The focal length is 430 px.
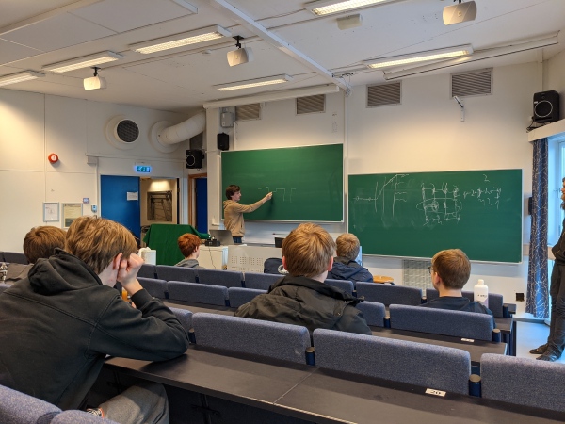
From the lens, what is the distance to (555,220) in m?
5.39

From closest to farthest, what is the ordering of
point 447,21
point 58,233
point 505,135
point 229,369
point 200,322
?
point 229,369 < point 200,322 < point 58,233 < point 447,21 < point 505,135

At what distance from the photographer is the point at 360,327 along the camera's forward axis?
182 cm

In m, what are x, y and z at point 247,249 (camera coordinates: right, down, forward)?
(-0.53, 0.55, 6.36)

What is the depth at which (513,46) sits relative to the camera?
16.1 ft

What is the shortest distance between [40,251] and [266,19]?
298cm

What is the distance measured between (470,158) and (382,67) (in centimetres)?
176

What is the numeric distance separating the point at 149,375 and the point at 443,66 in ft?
18.2

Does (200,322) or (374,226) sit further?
(374,226)

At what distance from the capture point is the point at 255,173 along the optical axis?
7.55 m

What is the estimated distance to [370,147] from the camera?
262 inches

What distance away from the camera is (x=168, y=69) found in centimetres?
590

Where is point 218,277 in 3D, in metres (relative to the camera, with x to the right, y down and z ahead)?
(-0.60, 0.62, 4.05)

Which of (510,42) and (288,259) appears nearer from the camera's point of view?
(288,259)

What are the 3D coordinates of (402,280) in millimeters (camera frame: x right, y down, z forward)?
(1824, 1037, 6473)

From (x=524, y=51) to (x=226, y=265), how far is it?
15.8 feet

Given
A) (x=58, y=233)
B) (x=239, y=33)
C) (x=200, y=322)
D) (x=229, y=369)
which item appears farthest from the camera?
(x=239, y=33)

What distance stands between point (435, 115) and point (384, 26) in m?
2.16

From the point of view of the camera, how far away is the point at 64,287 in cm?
138

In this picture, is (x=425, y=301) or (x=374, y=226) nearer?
(x=425, y=301)

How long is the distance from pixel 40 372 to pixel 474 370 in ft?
5.22

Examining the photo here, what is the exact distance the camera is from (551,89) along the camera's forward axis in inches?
208

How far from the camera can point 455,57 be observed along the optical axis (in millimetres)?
5383
